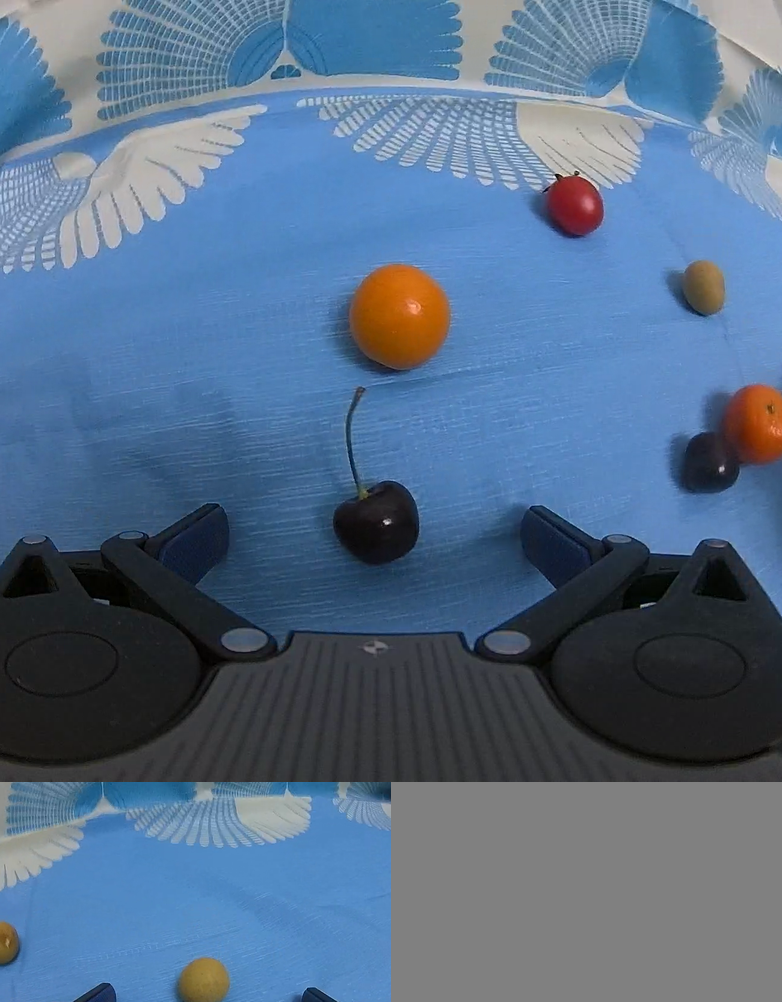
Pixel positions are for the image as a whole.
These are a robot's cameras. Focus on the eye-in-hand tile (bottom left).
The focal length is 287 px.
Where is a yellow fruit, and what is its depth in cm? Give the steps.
Position in the image: (204, 982)
Endpoints: (177, 982), (229, 982)
Size in pixels = 229 − 177 = 52 px
Physical size ≈ 2.6 cm
Depth = focal length × physical size ÷ size in pixels = 287 × 2.6 ÷ 52 = 14.4 cm
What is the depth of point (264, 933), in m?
0.185
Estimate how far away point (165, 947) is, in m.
0.174
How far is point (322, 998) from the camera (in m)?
0.110
